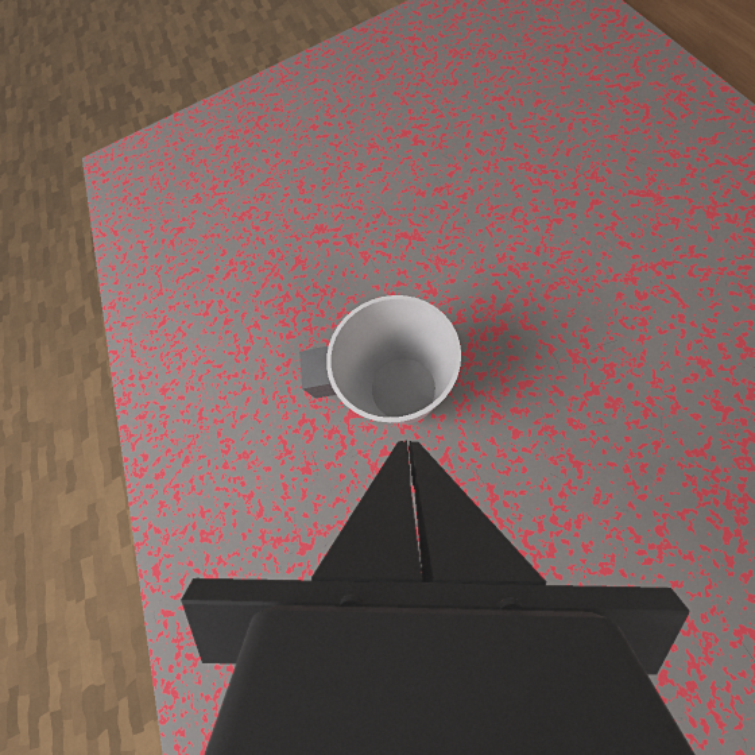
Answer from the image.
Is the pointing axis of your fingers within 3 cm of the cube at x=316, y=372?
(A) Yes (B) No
B
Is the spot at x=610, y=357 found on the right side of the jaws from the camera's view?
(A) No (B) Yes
B
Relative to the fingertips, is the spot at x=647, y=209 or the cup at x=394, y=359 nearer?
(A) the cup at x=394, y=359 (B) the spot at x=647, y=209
A
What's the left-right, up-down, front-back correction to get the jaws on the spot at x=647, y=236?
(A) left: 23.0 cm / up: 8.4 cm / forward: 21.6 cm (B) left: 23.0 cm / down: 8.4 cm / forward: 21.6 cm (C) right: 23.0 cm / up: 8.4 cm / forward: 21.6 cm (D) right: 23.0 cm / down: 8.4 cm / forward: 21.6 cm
C
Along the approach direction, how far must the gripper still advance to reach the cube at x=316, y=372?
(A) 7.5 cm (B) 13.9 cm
B
